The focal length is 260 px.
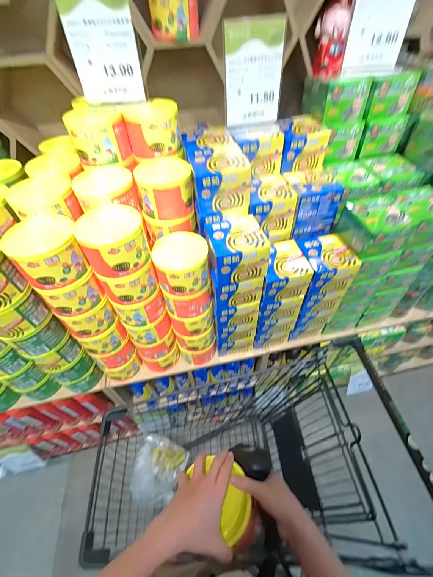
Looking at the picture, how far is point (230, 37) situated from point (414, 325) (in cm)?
149.2

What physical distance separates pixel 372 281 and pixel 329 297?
159 mm

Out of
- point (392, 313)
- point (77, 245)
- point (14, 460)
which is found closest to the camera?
point (77, 245)

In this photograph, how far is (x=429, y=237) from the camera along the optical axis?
2.471 feet

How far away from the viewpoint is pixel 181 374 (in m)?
1.05

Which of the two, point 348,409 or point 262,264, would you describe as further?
point 348,409

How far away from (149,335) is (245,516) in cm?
49.5

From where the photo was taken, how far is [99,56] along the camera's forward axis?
22.78 inches

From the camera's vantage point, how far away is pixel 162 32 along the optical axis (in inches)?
29.68

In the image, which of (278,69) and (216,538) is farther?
(278,69)

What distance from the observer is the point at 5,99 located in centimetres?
85.3

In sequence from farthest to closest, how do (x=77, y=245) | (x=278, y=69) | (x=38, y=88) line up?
(x=38, y=88) > (x=278, y=69) > (x=77, y=245)

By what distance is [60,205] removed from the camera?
60.4cm

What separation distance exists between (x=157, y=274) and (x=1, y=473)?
1.43m

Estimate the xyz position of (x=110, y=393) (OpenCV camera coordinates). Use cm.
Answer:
(-40.9, 40.7, 100.3)

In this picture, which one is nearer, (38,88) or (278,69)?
(278,69)

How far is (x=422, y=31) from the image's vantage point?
2.903 feet

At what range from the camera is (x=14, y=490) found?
4.634 ft

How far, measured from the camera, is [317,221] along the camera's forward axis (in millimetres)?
791

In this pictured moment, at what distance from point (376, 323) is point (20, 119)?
1.59 m

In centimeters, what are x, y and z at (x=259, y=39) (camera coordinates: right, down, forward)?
(9.8, -57.1, 59.5)

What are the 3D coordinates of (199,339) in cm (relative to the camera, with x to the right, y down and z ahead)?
(-5.7, 17.2, 87.4)

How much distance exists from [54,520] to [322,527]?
1400 millimetres
